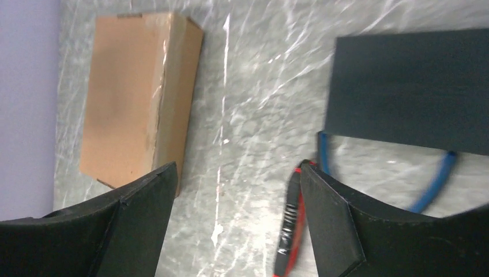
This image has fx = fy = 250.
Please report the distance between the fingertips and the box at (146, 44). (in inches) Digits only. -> 10.8
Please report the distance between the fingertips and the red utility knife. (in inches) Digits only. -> 5.5
